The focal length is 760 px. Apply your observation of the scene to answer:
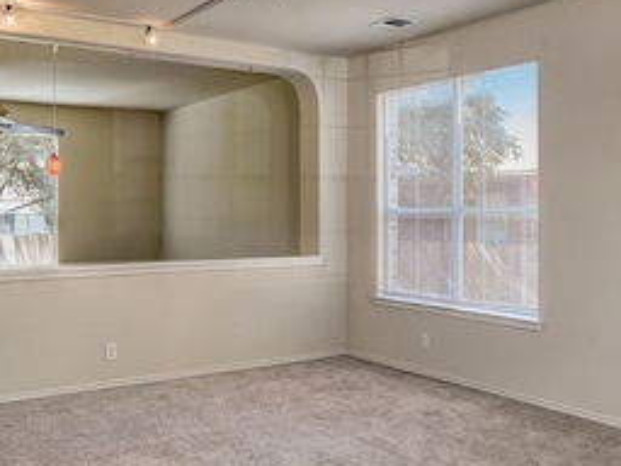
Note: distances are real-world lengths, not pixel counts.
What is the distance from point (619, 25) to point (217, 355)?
374cm

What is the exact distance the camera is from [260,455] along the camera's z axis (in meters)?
3.99

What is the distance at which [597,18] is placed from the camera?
4.37 metres

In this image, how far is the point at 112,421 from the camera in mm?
4689

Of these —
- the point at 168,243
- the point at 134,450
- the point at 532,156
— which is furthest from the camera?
the point at 168,243

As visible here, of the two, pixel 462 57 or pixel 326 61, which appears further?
pixel 326 61

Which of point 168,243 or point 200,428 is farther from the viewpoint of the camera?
point 168,243

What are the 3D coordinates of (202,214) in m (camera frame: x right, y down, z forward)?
(-0.84, -0.15, 6.12)

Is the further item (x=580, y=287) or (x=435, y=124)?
(x=435, y=124)

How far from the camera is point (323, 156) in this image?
21.2 feet

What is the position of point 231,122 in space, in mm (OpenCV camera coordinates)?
(-634, -915, 6354)

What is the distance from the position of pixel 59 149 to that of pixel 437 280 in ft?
9.52

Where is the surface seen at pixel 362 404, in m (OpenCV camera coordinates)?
(0.35, 1.10, 4.94)

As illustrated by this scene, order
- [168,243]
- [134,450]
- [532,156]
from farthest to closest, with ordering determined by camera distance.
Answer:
[168,243] → [532,156] → [134,450]

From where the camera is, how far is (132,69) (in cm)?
584

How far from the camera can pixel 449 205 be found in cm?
555

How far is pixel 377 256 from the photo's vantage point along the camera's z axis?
6.26 meters

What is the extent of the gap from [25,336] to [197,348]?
1.25 m

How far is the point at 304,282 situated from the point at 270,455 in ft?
8.34

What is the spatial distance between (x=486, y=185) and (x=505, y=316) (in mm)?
914

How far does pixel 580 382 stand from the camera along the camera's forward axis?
14.9ft

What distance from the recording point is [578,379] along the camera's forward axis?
179 inches

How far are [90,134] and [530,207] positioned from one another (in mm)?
3185
